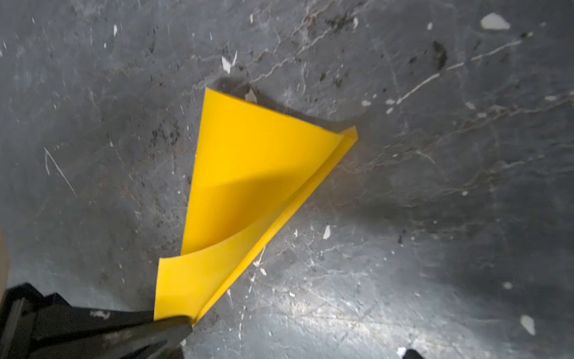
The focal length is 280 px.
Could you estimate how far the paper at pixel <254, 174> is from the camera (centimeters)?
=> approximately 16.0 cm
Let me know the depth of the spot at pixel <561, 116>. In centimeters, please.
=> approximately 9.6 cm
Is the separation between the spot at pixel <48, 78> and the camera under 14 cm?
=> no
